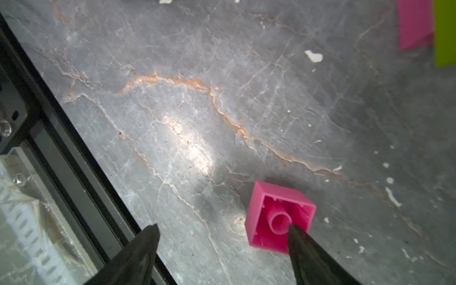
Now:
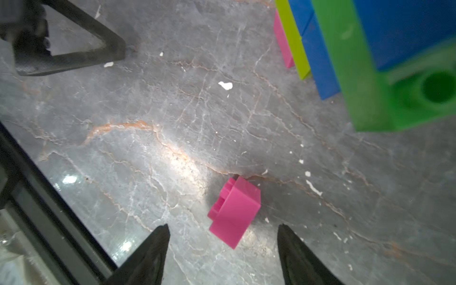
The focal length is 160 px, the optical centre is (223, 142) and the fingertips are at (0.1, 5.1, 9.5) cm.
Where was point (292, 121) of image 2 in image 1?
[388, 116]
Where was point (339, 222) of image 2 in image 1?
[412, 239]
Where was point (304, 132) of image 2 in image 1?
[400, 132]
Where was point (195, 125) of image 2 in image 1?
[264, 97]
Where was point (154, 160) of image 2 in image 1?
[205, 129]
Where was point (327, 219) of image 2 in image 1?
[399, 233]
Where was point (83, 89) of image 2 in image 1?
[129, 26]
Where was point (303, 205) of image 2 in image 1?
[374, 212]
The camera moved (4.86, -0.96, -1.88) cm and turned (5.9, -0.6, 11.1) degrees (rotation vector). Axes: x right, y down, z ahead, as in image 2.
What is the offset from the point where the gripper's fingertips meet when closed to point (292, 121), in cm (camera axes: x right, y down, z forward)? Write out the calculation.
In image 1: (388, 116)
Lens distortion: small
Corrected for the turn = (388, 116) rotated by (-5.9, 0.6, -11.1) degrees = (381, 101)
Shift in x = 381 - 292 = 89 px
Pixels from centre = 381 - 223 = 158 px
Depth = (focal length · move right - pixels from centre · move ahead) / shift = (160 · 4.86 - 158 · (-1.88)) / 89 = (777.6 - (-297.04)) / 89 = 1074.64 / 89 = 12.1 cm
Right of the camera = (x - centre x) · depth / focal length = (292 - 223) · 12.1 / 160 = 5.2 cm
Down from the camera = (y - centre y) · depth / focal length = (121 - 142) · 12.1 / 160 = -1.6 cm
From the fingertips = (right, down, depth) - fingertips = (5.2, -1.6, 12.1) - (0.1, 5.1, 9.5) = (5.1, -6.7, 2.6) cm
Between the fingers? no
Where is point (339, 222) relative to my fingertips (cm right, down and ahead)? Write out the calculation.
In image 1: (412, 239)
Lens distortion: small
Corrected for the turn = (412, 239) rotated by (-5.9, 0.6, -11.1) degrees = (446, 222)
Shift in x = 446 - 339 = 107 px
Pixels from centre = 446 - 223 = 223 px
Depth = (focal length · move right - pixels from centre · move ahead) / shift = (160 · 4.86 - 223 · (-1.88)) / 107 = (777.6 - (-419.24)) / 107 = 1196.84 / 107 = 11.2 cm
Right of the camera ≈ 8.1 cm
Down from the camera ≈ 5.3 cm
From the fingertips = (right, down, depth) - fingertips = (8.1, 5.3, 11.2) - (0.1, 5.1, 9.5) = (8.0, 0.2, 1.7) cm
Between the fingers? no
